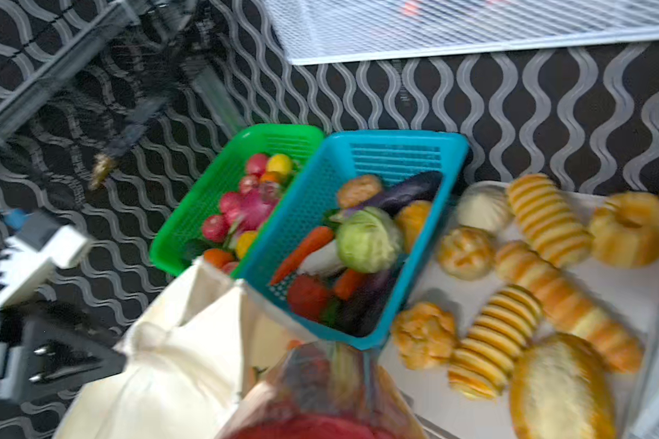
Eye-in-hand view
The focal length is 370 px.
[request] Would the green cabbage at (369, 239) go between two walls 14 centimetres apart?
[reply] Yes.
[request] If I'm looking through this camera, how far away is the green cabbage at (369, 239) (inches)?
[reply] 20.1
